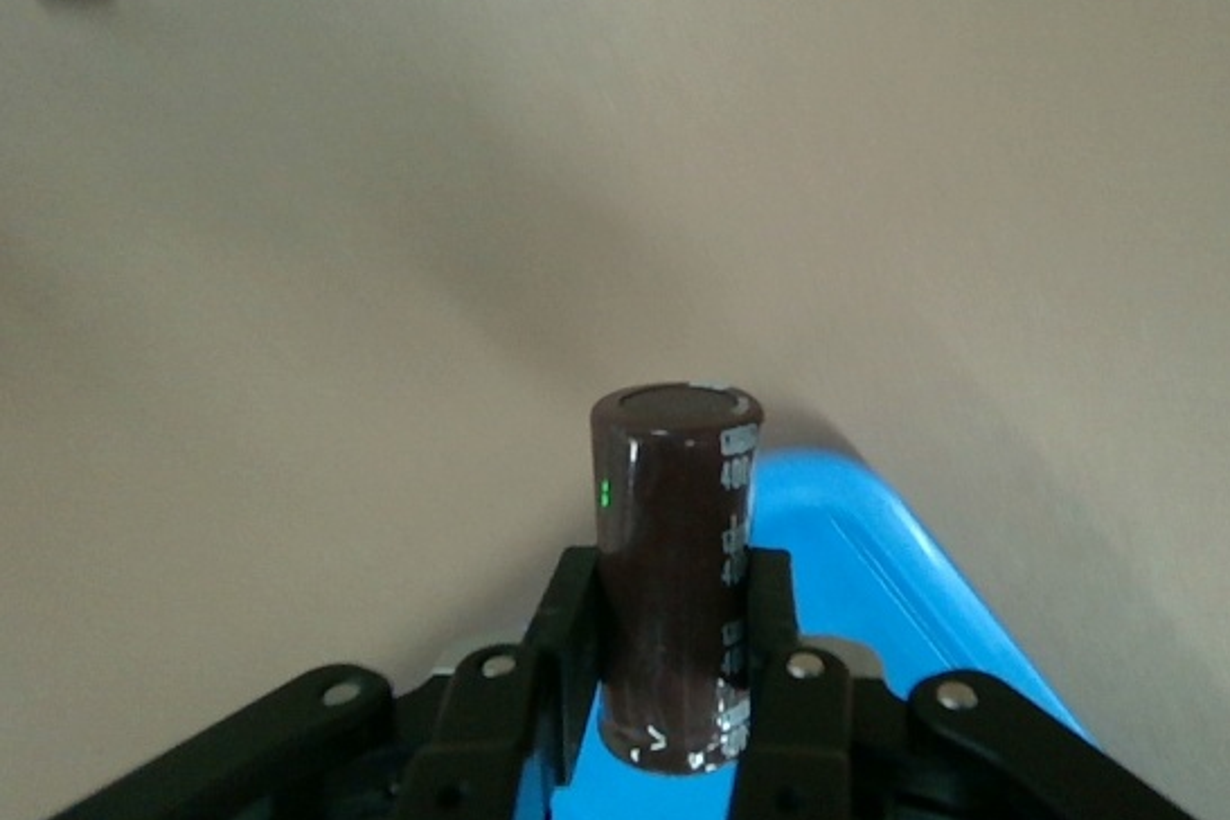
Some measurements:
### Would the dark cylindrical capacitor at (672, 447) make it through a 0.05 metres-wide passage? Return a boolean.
True

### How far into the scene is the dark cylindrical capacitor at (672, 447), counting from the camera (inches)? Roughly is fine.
5

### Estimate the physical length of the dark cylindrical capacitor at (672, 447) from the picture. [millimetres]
67

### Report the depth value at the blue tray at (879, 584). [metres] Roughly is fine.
0.29

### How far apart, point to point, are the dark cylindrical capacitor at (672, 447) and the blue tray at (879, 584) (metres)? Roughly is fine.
0.18

